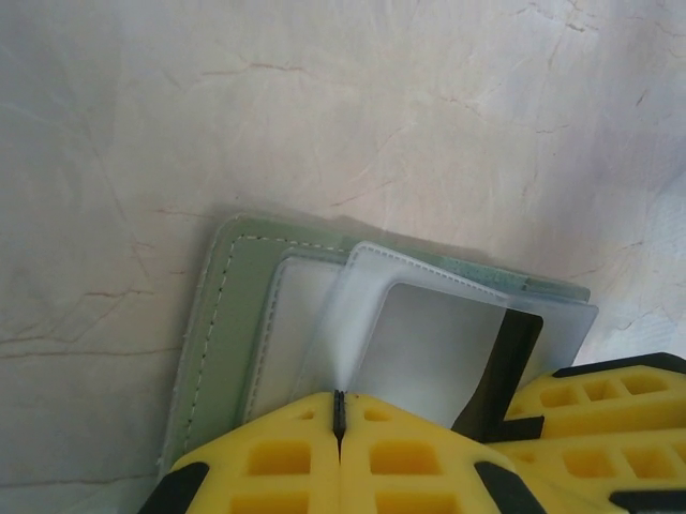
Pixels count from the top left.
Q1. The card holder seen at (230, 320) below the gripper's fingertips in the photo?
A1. No.

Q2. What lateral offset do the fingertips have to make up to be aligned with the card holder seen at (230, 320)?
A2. 0.020 m to the left.

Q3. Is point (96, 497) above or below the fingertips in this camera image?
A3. Below.

